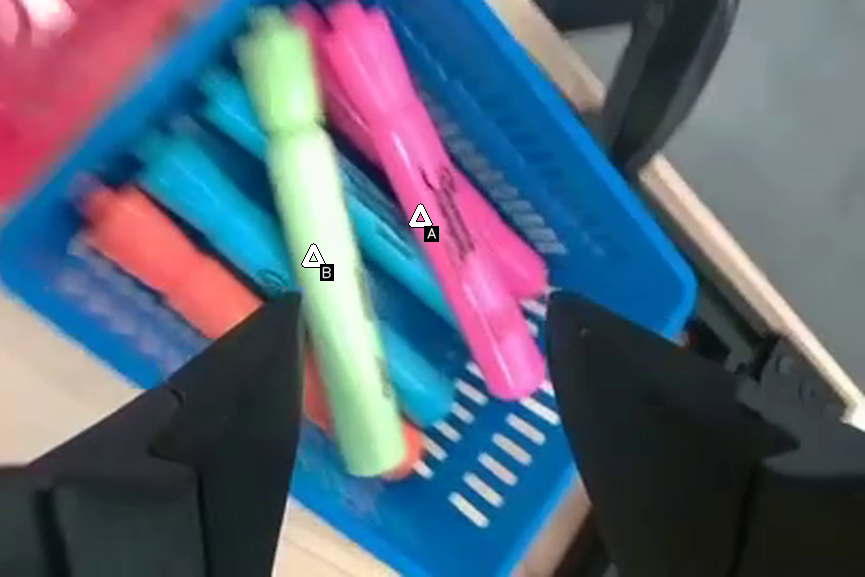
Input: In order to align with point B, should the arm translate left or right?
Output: left
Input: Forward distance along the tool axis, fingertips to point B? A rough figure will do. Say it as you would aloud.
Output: six centimetres
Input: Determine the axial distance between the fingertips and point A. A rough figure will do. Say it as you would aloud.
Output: eight centimetres
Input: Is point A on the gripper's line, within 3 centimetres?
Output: yes
